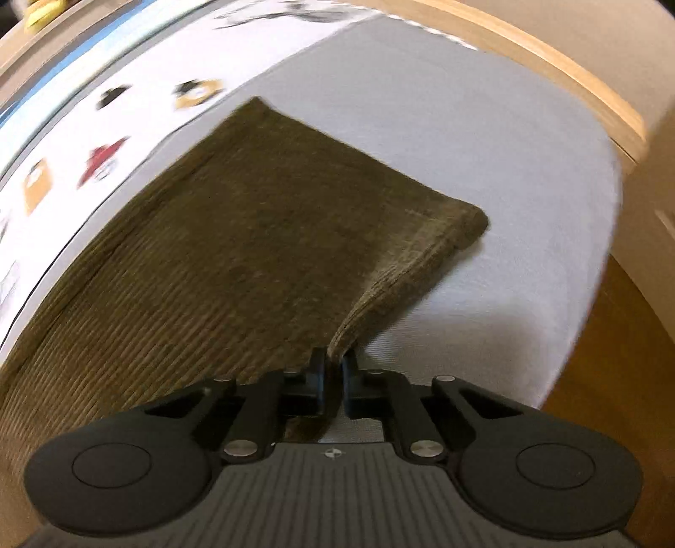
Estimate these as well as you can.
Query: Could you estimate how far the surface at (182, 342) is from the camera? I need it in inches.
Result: 6.2 in
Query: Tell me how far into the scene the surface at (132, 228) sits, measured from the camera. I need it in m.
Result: 0.186 m
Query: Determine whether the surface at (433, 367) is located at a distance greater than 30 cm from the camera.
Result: No
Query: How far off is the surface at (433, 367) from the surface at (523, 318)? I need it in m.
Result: 0.071 m
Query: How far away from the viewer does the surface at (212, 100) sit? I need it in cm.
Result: 27.7 cm
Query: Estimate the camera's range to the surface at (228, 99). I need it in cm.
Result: 27.4 cm
